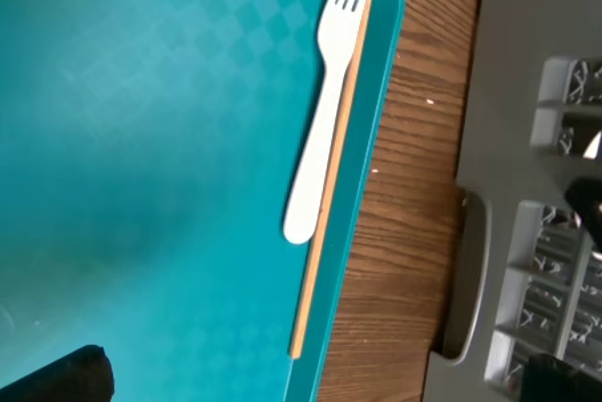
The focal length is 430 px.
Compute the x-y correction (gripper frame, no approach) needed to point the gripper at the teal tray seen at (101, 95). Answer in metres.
0.095 left, 0.037 up
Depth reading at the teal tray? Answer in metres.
0.190
